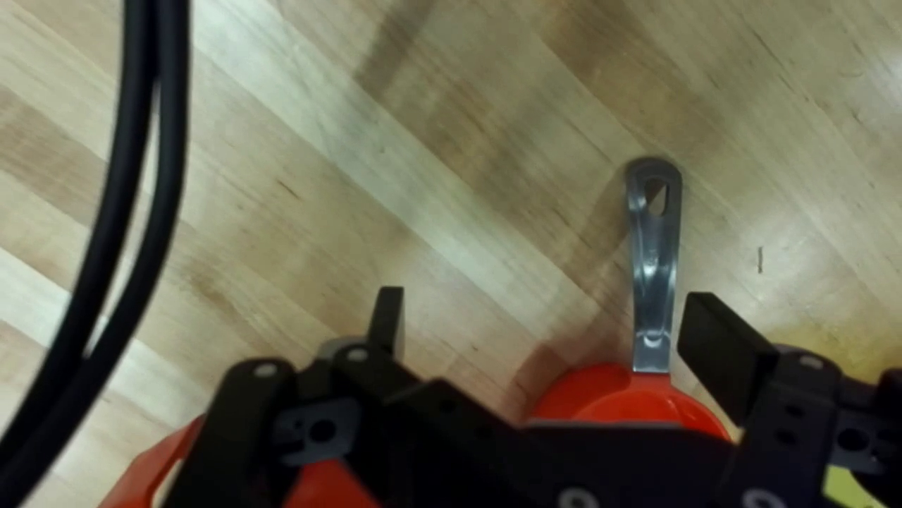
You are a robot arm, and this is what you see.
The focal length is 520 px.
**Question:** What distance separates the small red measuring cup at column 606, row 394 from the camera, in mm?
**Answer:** Approx. 183mm

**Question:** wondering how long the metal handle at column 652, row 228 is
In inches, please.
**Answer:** Approx. 3.0in

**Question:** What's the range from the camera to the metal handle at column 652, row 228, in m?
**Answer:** Approx. 0.183m

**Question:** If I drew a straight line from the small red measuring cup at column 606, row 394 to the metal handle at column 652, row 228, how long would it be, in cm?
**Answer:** Approx. 6.1cm

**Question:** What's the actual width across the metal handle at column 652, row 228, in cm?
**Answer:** Approx. 1.6cm

